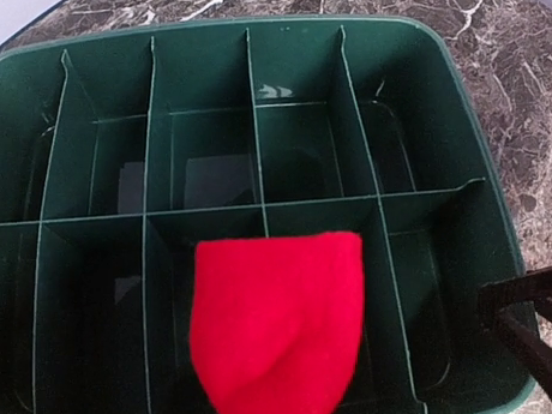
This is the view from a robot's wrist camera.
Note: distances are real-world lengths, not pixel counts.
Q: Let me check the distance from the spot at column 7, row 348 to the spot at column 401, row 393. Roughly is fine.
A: 234 mm
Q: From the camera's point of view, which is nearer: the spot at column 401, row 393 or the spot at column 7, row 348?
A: the spot at column 401, row 393
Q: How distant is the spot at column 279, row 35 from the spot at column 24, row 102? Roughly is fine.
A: 185 mm
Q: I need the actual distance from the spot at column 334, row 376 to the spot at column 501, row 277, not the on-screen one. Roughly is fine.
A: 156 mm
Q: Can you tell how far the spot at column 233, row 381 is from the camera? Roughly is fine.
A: 74 mm
